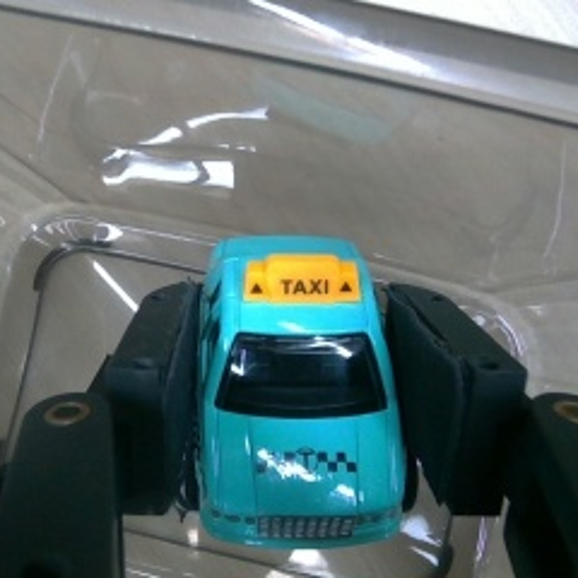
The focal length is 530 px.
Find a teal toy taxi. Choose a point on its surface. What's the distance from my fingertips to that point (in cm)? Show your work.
Where the fingertips would meet: pixel (288, 319), depth ≈ 11.2 cm
Teal toy taxi: pixel (299, 463), depth ≈ 8.2 cm
Forward = object depth - fingertip depth = 8.2 - 11.2 = -3.0 cm
Right of the fingertips ≈ -0.1 cm
Down from the fingertips ≈ 2.1 cm
Straight-line distance = √(forward² + right² + down²) = √((-3.0)² + (-0.1)² + 2.1²) = 3.7 cm
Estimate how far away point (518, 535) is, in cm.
7.0
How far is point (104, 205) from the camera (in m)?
0.20
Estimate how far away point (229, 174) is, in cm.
19.7
